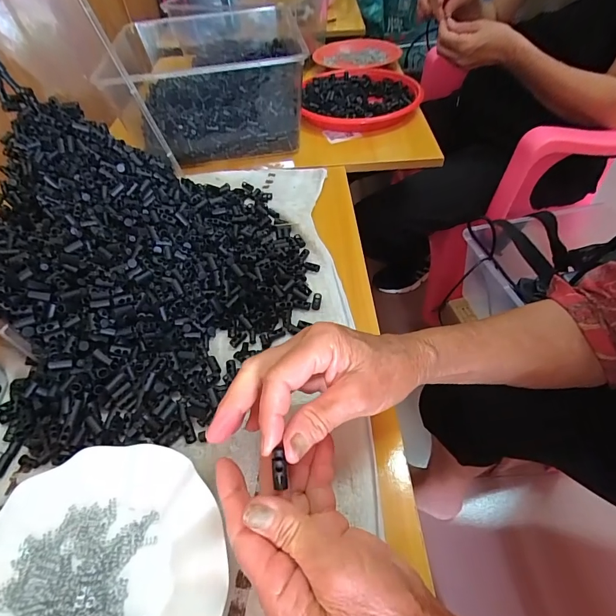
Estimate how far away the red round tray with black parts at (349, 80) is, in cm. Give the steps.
Opposite edges: (301, 104), (423, 97)
Physical span ≈ 23.1 cm
Apparent span = √((423 − 301)² + (104 − 97)²) = 122 px
Focal length ≈ 380 px
Depth = focal length × physical span / apparent span = 380 × 23.1 / 122 = 72.0 cm
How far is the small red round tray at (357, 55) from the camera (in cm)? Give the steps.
Opposite edges: (312, 55), (402, 52)
Physical span ≈ 21.8 cm
Apparent span = √((402 − 312)² + (55 − 52)²) = 90 px
Depth = focal length × physical span / apparent span = 380 × 21.8 / 90 = 92.0 cm
